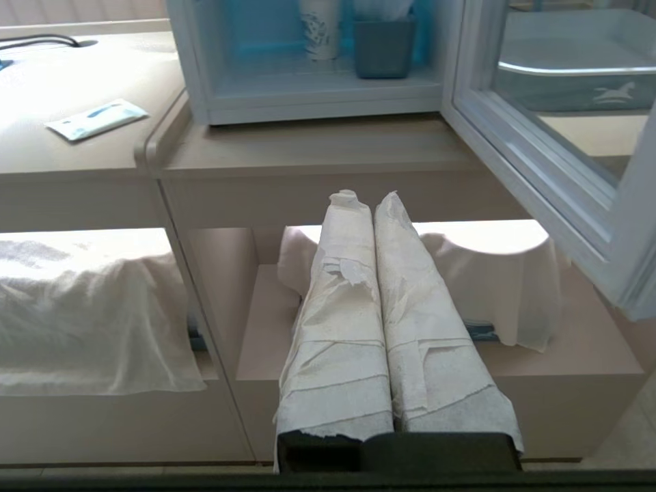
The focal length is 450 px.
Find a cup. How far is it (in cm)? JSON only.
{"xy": [320, 28], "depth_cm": 65.9}
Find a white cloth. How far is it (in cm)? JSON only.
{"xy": [40, 313], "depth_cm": 89.6}
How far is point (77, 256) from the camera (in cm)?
91.4
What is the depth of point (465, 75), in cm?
53.3
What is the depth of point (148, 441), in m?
1.064
